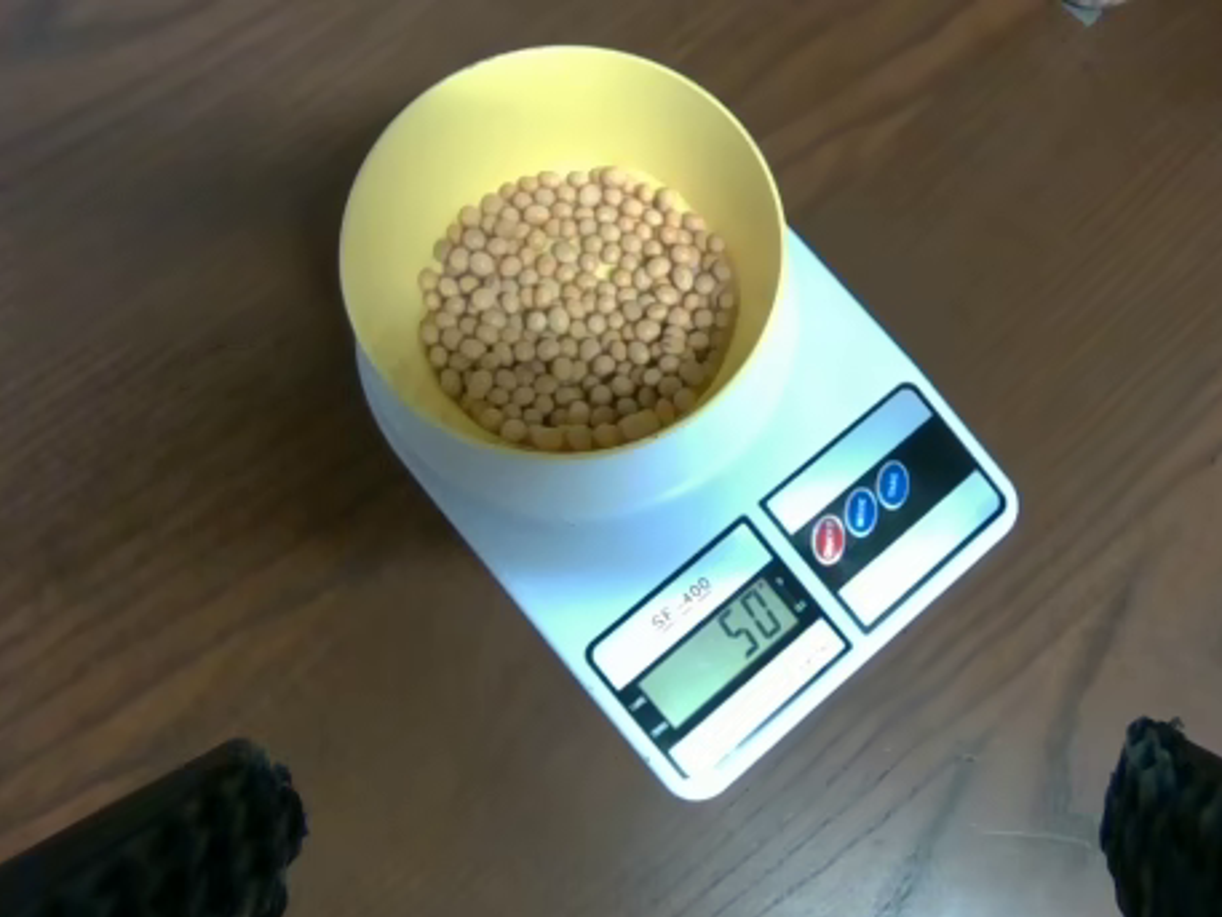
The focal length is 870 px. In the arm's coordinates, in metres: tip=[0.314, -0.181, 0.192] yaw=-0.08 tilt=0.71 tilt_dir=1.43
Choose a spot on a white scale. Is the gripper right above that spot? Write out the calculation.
White scale: pixel (712, 602)
Spot straight below the gripper: (667, 735)
Error right in the picture ≈ 0.014 m
Error up in the picture ≈ 0.041 m
Picture right, in the arm's axes = (cos(yaw), sin(yaw)) = (cos(-0.08), sin(-0.08)) = (0.997, -0.080)
Picture up, in the arm's axes = (-sin(yaw), cos(yaw)) = (0.080, 0.997)
Move = error right × picture right + error up × picture up = 0.014 × (0.997, -0.080) + 0.041 × (0.080, 0.997) = (0.017, 0.040) m
New position = tip + move = (0.314, -0.181) + (0.017, 0.040) = (0.331, -0.141) m
Length of the move = √(0.017² + 0.040²) = 0.043 m
Lined up (within 0.02 m)? 0.043 ≥ 0.02, so no
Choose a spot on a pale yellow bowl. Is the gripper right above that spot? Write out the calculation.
Pale yellow bowl: pixel (557, 108)
Spot straight below the gripper: (667, 735)
Error right in the picture ≈ -0.037 m
Error up in the picture ≈ 0.183 m
Picture right, in the arm's axes = (cos(yaw), sin(yaw)) = (cos(-0.08), sin(-0.08)) = (0.997, -0.080)
Picture up, in the arm's axes = (-sin(yaw), cos(yaw)) = (0.080, 0.997)
Move = error right × picture right + error up × picture up = -0.037 × (0.997, -0.080) + 0.183 × (0.080, 0.997) = (-0.022, 0.185) m
New position = tip + move = (0.314, -0.181) + (-0.022, 0.185) = (0.292, 0.004) m
Length of the move = √((-0.022)² + 0.185²) = 0.186 m
Lined up (within 0.02 m)? 0.186 ≥ 0.02, so no
